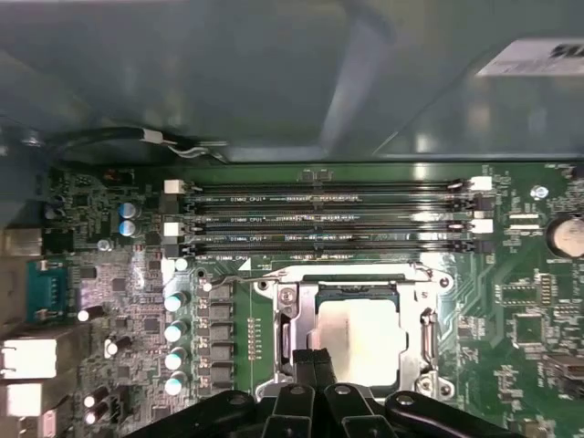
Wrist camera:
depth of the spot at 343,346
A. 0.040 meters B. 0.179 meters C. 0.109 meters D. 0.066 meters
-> B.
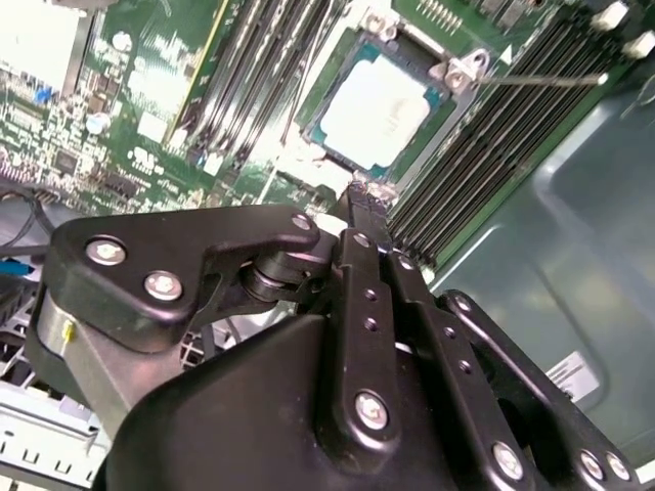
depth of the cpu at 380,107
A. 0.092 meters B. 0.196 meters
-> B.
